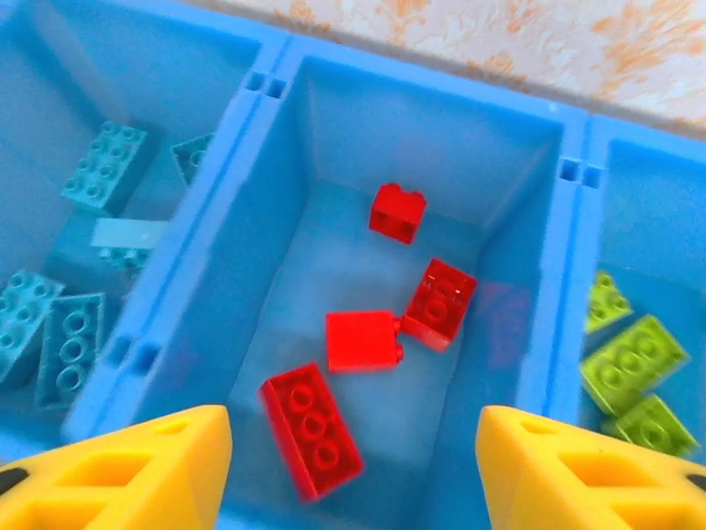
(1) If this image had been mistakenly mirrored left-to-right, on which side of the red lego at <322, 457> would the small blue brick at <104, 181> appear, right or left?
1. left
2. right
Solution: 2.
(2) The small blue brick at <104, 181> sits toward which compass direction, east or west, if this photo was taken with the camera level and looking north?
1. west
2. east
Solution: 1.
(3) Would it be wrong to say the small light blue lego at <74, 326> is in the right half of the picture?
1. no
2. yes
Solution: 2.
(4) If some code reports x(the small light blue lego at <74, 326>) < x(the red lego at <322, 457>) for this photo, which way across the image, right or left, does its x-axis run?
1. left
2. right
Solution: 2.
